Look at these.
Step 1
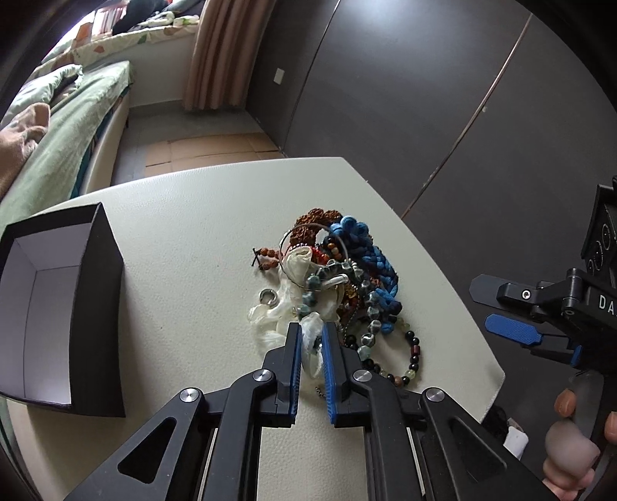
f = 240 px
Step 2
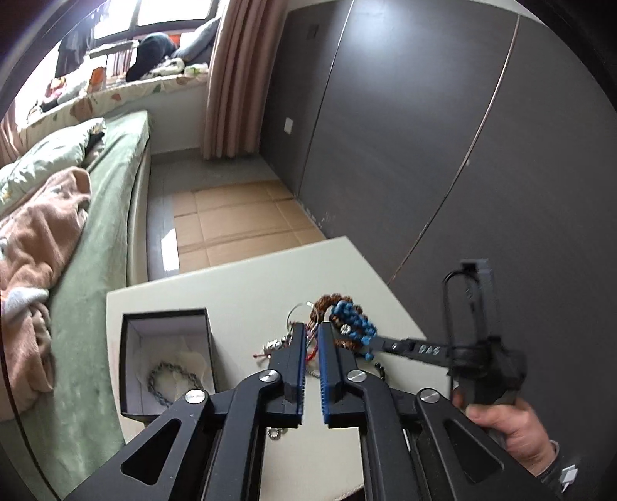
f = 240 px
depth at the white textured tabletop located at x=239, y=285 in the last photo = 33.7 centimeters
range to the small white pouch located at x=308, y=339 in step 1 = 12.1 centimeters
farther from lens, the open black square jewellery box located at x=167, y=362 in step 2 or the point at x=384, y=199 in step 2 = The point at x=384, y=199 in step 2
